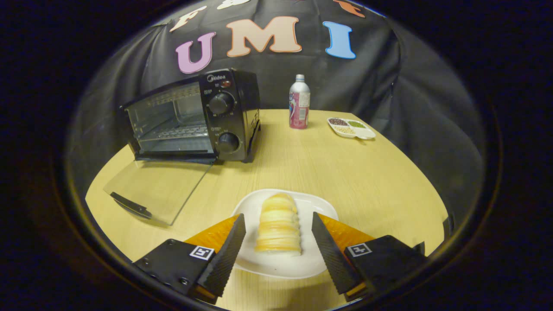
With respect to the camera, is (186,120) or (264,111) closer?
(186,120)

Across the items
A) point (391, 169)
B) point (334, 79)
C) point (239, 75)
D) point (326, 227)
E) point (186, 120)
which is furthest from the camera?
point (334, 79)

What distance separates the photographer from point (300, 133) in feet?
1.364

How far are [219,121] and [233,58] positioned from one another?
0.564 meters

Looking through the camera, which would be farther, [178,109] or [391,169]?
[178,109]

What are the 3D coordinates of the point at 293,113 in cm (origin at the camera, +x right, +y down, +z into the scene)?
(4.0, -16.6, 41.1)

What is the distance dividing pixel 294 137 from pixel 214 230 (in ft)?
1.117

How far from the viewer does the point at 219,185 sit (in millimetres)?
244

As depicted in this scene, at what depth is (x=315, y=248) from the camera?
13.6cm

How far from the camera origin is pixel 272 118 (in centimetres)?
54.7

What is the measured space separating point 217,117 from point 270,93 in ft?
1.630

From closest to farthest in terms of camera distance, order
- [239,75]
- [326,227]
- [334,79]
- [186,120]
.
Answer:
[326,227]
[239,75]
[186,120]
[334,79]

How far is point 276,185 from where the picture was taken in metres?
0.239

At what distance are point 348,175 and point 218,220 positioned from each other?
0.791 feet

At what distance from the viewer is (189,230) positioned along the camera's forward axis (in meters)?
0.158

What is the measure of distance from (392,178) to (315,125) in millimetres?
331

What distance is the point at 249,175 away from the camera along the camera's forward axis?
26.5 centimetres

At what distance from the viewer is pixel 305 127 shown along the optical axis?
1.466 feet

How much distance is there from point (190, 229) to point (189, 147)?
0.207 metres

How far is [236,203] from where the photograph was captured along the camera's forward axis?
0.209 meters

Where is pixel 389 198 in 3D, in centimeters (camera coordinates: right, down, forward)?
(19.0, 7.6, 18.3)

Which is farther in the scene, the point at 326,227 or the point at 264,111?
the point at 264,111

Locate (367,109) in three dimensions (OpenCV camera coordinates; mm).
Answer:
(457, -311, 594)
